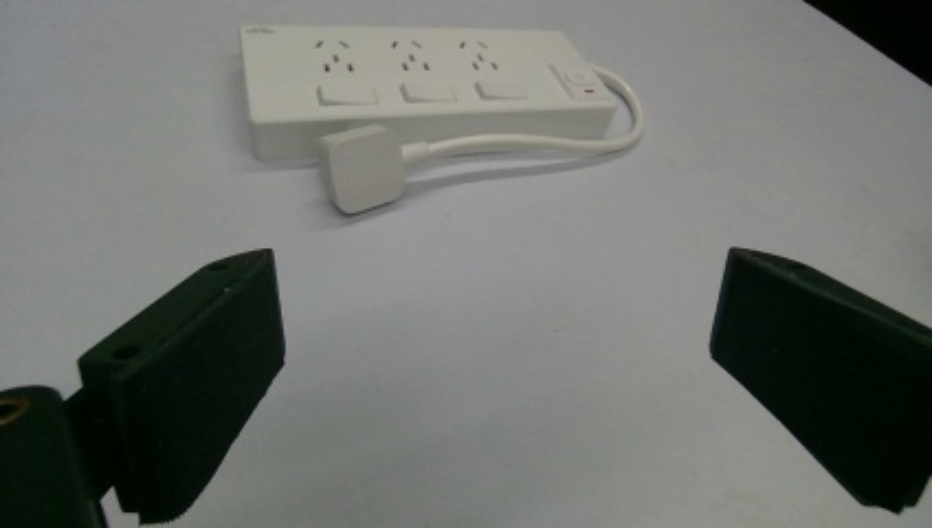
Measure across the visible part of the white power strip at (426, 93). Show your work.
Physical span ≈ 20.5 cm
Edges: (249, 93), (607, 93)
Span in pixels = 607 - 249 = 358 px
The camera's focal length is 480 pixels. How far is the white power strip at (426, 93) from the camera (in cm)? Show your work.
Depth = focal length * physical span / span in pixels = 480 * 20.5 / 358 = 27.5 cm
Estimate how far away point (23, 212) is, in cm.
19.9
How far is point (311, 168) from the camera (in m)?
0.246
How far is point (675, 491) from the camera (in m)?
0.183
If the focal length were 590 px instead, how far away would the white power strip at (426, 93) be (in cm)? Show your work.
Depth = focal length * physical span / span in pixels = 590 * 20.5 / 358 = 33.8 cm
